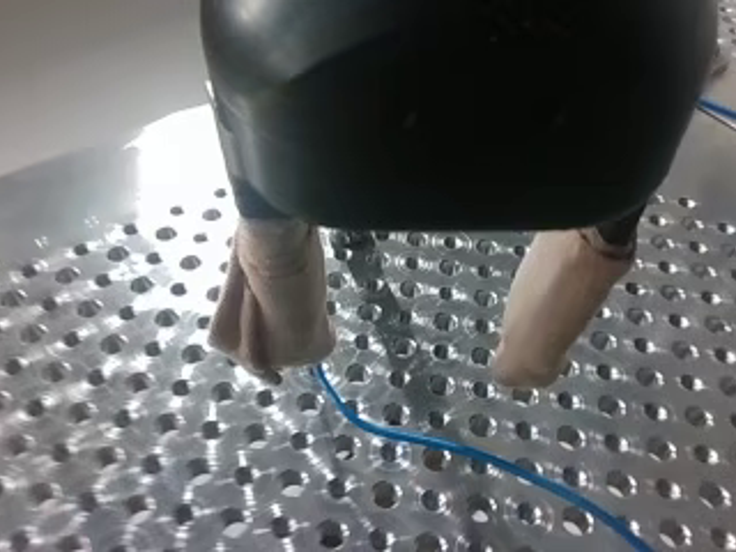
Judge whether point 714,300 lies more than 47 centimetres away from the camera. no
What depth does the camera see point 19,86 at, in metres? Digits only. 0.353
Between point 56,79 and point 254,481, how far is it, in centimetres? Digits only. 25.1
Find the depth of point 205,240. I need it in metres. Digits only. 0.280
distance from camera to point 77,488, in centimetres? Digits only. 20.7
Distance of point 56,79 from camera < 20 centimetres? no
